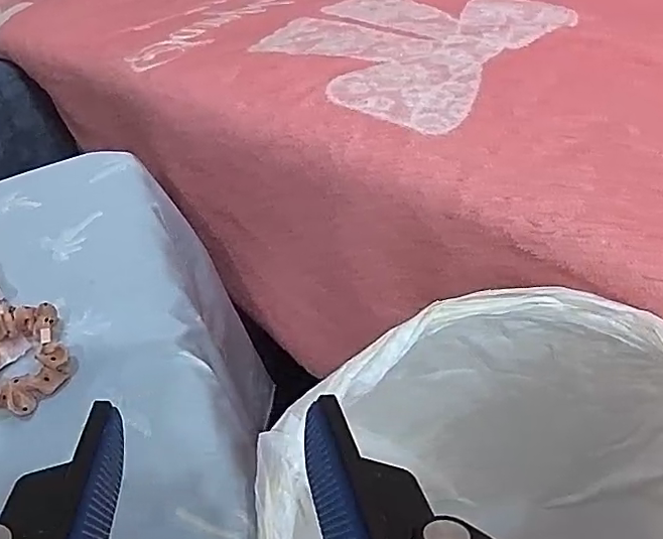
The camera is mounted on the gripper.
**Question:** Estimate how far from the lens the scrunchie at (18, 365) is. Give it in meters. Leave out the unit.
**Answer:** 0.331

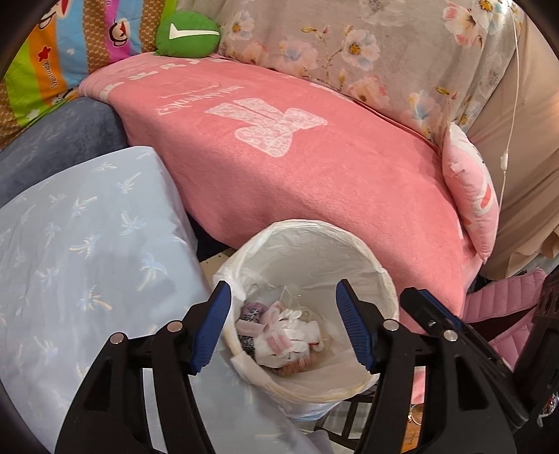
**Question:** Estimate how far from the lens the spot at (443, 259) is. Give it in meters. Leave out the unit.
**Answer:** 0.334

